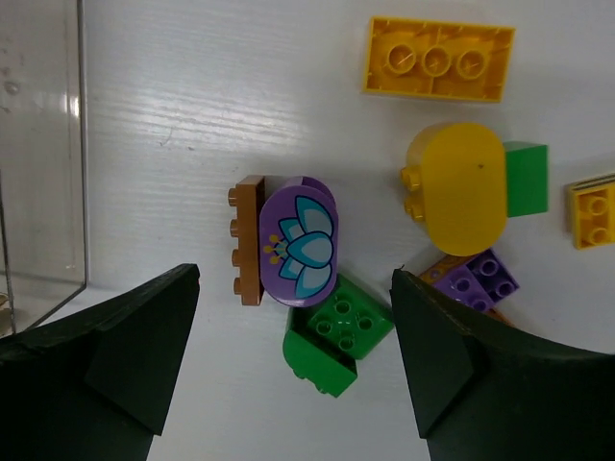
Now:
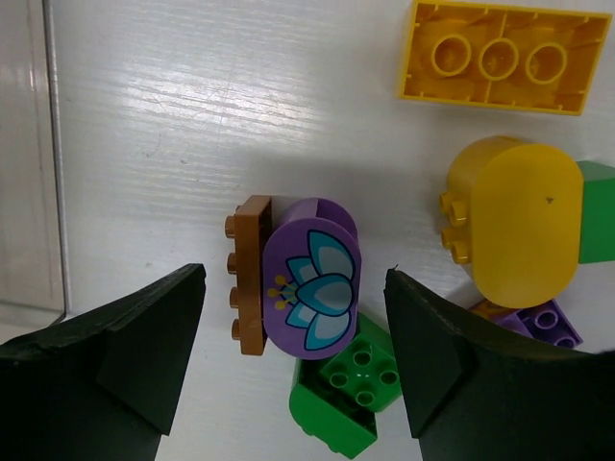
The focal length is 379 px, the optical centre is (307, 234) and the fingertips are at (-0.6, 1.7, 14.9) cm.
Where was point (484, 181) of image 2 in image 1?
[431, 152]
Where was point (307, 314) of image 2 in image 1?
[296, 267]
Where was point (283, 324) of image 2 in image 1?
[277, 276]
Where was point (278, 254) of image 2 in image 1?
[271, 217]
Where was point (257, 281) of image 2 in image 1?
[254, 242]
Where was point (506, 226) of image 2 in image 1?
[450, 188]
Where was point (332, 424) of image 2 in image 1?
[320, 368]
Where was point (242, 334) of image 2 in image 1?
[243, 289]
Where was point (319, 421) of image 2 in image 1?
[309, 365]
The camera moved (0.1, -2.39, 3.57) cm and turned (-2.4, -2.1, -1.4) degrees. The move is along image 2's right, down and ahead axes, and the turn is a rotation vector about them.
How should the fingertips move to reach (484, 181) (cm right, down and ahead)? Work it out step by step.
Same point in image 1: (431, 152)
Lens distortion: small
Corrected for the turn = (431, 152) rotated by (2.4, 2.1, 1.4) degrees = (450, 137)
Parallax in y = 137 − 181 = -44 px
Pixels from centre = 137 − 234 = -97 px
Depth = (focal length × move down − pixels from centre × move ahead) ÷ parallax = (379 × (-2.39) − (-97) × 3.57) ÷ (-44) = (-905.81 − (-346.29)) ÷ (-44) = -559.52 ÷ (-44) = 12.7 cm
Right of the camera = (x − centre x) × depth ÷ focal length = (484 − 307) × 12.7 ÷ 379 = 5.9 cm
Down from the camera = (y − centre y) × depth ÷ focal length = (181 − 234) × 12.7 ÷ 379 = -1.8 cm
From the fingertips = (right, down, depth) − fingertips = (5.9, -1.8, 12.7) − (-0.6, 1.7, 14.9) = (6.5, -3.5, -2.2) cm
Between the fingers? no
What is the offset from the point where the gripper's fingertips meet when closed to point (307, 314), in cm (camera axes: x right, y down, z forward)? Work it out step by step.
Same point in image 1: (296, 267)
Lens distortion: small
Corrected for the turn = (296, 267) rotated by (2.4, 2.1, 1.4) degrees = (309, 251)
Parallax in y = 251 − 314 = -63 px
Pixels from centre = 251 − 234 = 17 px
Depth = (focal length × move down − pixels from centre × move ahead) ÷ parallax = (379 × (-2.39) − 17 × 3.57) ÷ (-63) = (-905.81 − 60.69) ÷ (-63) = -966.5 ÷ (-63) = 15.3 cm
Right of the camera = (x − centre x) × depth ÷ focal length = (307 − 307) × 15.3 ÷ 379 = 0.0 cm
Down from the camera = (y − centre y) × depth ÷ focal length = (314 − 234) × 15.3 ÷ 379 = 3.2 cm
From the fingertips = (right, down, depth) − fingertips = (0.0, 3.2, 15.3) − (-0.6, 1.7, 14.9) = (0.6, 1.5, 0.4) cm
Between the fingers? maybe
